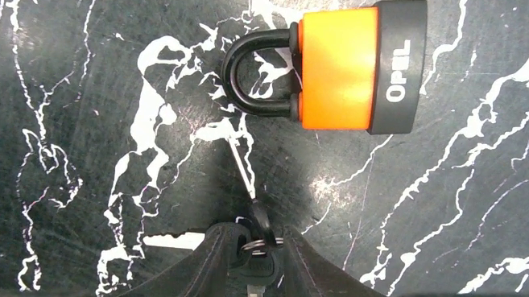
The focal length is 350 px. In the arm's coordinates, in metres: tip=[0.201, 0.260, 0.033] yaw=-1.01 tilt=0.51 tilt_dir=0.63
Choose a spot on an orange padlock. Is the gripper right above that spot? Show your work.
Orange padlock: at (340, 67)
Spot straight below the gripper: (243, 212)
Error right in the picture ≈ 0.037 m
Error up in the picture ≈ 0.066 m
Picture right, in the arm's axes = (cos(yaw), sin(yaw)) = (cos(-1.01), sin(-1.01)) = (0.532, -0.847)
Picture up, in the arm's axes = (-sin(yaw), cos(yaw)) = (0.847, 0.532)
Move = error right * picture right + error up * picture up = 0.037 * (0.532, -0.847) + 0.066 * (0.847, 0.532) = (0.076, 0.004) m
New position = tip + move = (0.201, 0.260) + (0.076, 0.004) = (0.277, 0.264) m
Distance to move = sqrt(0.076^2 + 0.004^2) = 0.076 m
Lined up (within 0.02 m)? 0.076 >= 0.02, so no
